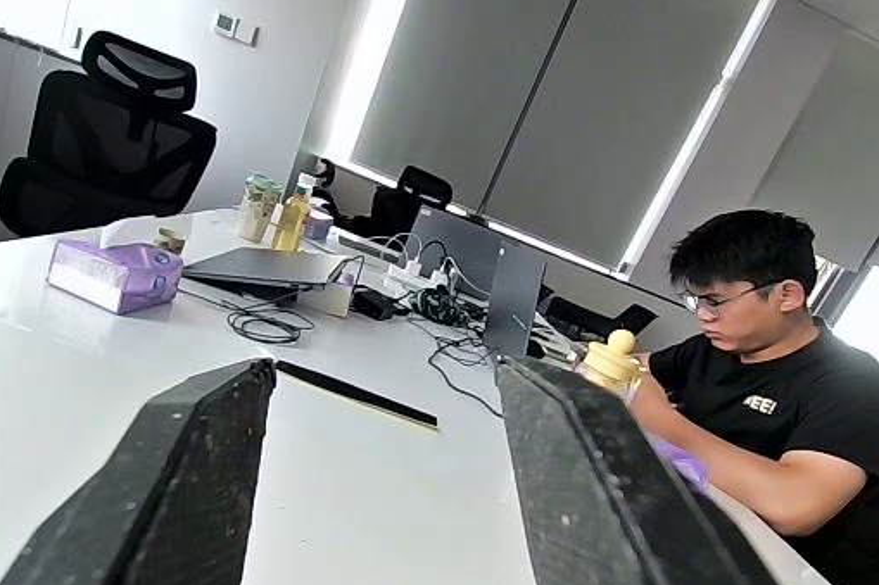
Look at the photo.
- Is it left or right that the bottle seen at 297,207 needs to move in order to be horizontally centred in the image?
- right
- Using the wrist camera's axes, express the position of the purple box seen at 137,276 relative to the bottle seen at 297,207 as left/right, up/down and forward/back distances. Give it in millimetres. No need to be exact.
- left: 107 millimetres, down: 220 millimetres and back: 557 millimetres
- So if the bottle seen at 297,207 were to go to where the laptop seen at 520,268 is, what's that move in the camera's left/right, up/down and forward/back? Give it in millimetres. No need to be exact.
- right: 438 millimetres, down: 163 millimetres and back: 206 millimetres
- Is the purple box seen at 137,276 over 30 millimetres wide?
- yes
